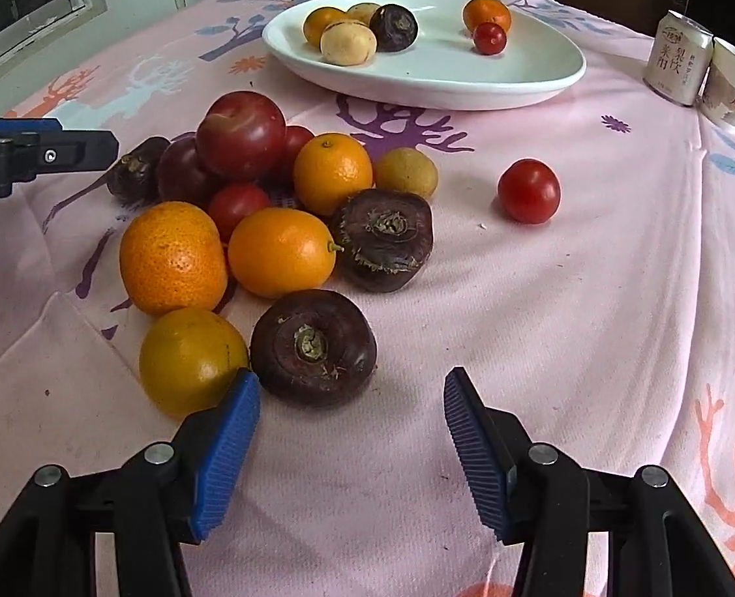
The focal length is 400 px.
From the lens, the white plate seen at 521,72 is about 0.27 m away.
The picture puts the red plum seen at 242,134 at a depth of 0.15 m.
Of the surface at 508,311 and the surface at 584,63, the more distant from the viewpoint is the surface at 584,63.
